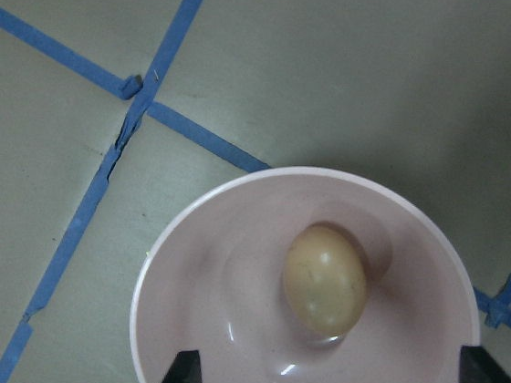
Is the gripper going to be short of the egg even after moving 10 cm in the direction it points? No
